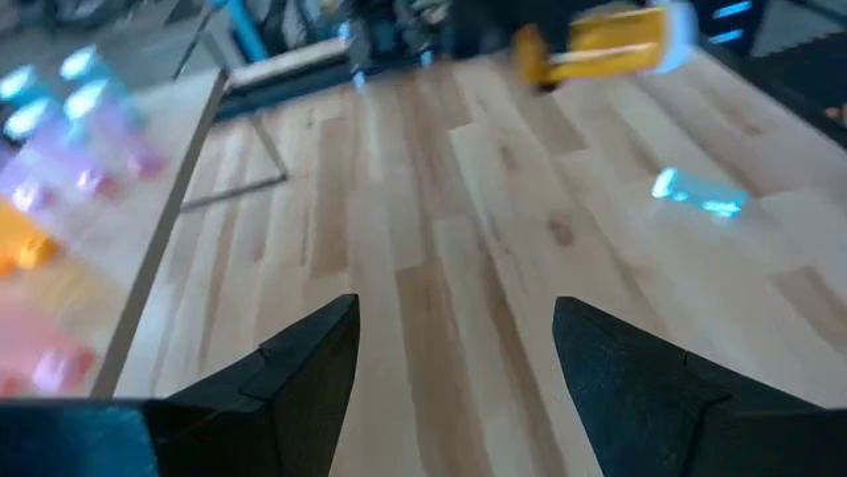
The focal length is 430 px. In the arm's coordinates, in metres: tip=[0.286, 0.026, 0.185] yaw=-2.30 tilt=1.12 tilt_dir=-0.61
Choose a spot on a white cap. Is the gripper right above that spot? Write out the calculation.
White cap: pixel (675, 28)
Where the gripper would land: below the image
Error right in the image ~ 0.096 m
Error up in the image ~ 0.125 m
Image right, in the arm's axes = (cos(yaw), sin(yaw)) = (cos(-2.30), sin(-2.30)) = (-0.666, -0.746)
Image up, in the arm's axes = (-sin(yaw), cos(yaw)) = (0.746, -0.666)
Move = error right * image right + error up * image up = 0.096 * (-0.666, -0.746) + 0.125 * (0.746, -0.666) = (0.029, -0.155) m
New position = tip + move = (0.286, 0.026) + (0.029, -0.155) = (0.315, -0.129) m
Length of the move = sqrt(0.029**2 + (-0.155)**2) = 0.158 m
Lined up (within 0.02 m)? 0.158 >= 0.02, so no
